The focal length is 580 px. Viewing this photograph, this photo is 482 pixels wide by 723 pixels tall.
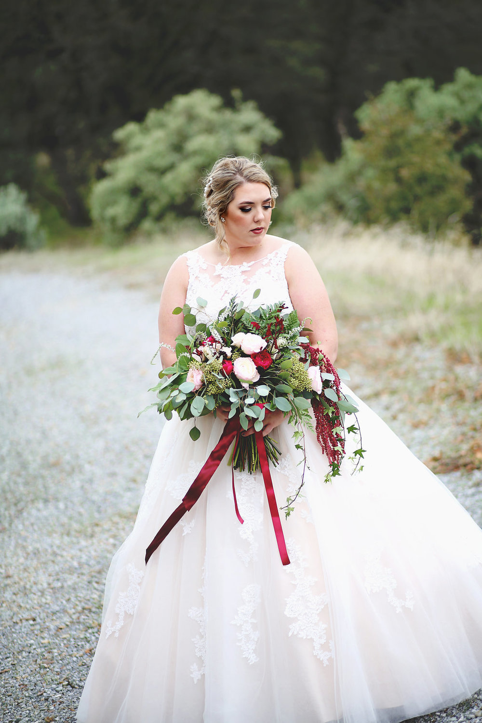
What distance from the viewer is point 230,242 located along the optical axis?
267 centimetres

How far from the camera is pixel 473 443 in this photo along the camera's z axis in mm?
4918

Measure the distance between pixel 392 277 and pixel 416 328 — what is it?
265cm

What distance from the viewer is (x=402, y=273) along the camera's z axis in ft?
33.5

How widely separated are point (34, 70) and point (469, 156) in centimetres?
2128

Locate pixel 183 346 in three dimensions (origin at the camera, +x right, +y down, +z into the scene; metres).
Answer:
(-0.23, -0.06, 2.33)

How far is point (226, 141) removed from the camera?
18.7m

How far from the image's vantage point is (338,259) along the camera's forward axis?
1161 centimetres

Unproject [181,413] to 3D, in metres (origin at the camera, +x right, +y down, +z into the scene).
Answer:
(-0.23, 0.20, 2.24)

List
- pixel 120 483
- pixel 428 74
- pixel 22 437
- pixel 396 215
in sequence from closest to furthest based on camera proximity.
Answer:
pixel 120 483
pixel 22 437
pixel 396 215
pixel 428 74

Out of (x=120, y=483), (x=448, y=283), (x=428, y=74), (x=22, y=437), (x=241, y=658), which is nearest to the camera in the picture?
(x=241, y=658)

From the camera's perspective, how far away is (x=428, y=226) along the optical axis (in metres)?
14.5

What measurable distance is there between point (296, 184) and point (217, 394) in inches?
1044

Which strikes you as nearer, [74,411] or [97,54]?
[74,411]

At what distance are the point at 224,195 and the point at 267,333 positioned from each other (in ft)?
2.35

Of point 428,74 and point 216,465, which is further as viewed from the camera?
point 428,74

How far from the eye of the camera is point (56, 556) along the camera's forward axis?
403cm

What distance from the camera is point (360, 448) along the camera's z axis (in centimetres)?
255

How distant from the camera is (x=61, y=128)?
28.3m

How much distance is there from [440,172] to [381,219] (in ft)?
5.99

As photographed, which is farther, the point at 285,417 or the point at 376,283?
the point at 376,283

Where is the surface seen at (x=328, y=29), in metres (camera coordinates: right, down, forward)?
(4.06, -15.50, 26.84)

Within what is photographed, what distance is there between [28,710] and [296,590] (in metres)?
1.48
